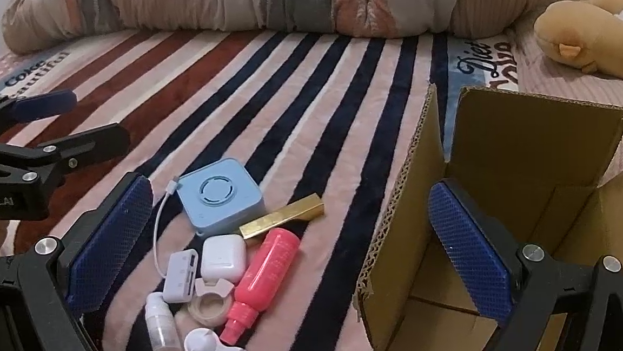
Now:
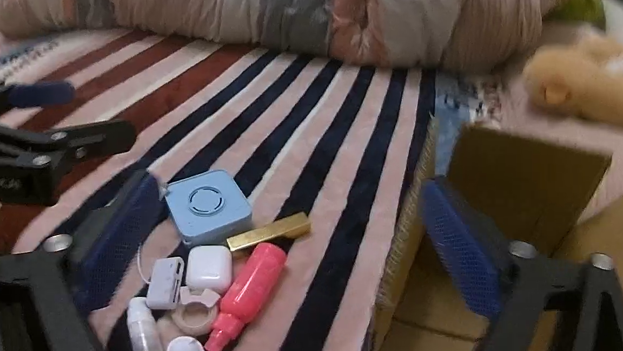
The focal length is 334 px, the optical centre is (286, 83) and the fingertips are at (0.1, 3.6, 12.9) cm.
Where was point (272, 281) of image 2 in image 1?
[286, 266]
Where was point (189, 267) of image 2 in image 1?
[203, 258]
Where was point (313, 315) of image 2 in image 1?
[328, 299]
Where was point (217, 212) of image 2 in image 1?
[227, 201]
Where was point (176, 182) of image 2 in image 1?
[187, 175]
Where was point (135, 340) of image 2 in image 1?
[153, 335]
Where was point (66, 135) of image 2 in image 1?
[55, 148]
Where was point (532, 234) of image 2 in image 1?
[551, 202]
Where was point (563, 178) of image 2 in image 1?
[581, 138]
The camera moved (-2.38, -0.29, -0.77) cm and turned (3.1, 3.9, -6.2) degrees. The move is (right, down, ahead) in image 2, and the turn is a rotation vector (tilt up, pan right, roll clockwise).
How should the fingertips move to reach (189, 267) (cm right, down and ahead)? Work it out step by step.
In image 1: (203, 258)
Lens distortion: large, but it has little effect on this depth
Without the rotation = (203, 258) rotated by (-3.1, -3.9, 6.2) degrees = (155, 274)
Disparity in x = 155 - 189 = -34 px
Pixels from centre = 155 - 286 = -131 px
Depth = (focal length * move right - pixels from centre * move ahead) / disparity = (334 * (-2.38) - (-131) * (-0.77)) / (-34) = (-794.92 - 100.87) / (-34) = -895.79 / (-34) = 26.3 cm
Right of the camera: about -9.0 cm
Down from the camera: about 16.8 cm
From the fingertips = (right, down, depth) - fingertips = (-9.0, 16.8, 26.3) - (0.1, 3.6, 12.9) = (-9.1, 13.2, 13.4) cm
Between the fingers? no
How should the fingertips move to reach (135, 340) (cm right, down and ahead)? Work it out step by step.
In image 1: (153, 335)
Lens distortion: too large to triangulate
Depth: about 19.1 cm
Right of the camera: about -12.4 cm
Down from the camera: about 21.0 cm
From the fingertips = (right, down, depth) - fingertips = (-12.4, 21.0, 19.1) - (0.1, 3.6, 12.9) = (-12.5, 17.4, 6.2) cm
Between the fingers? no
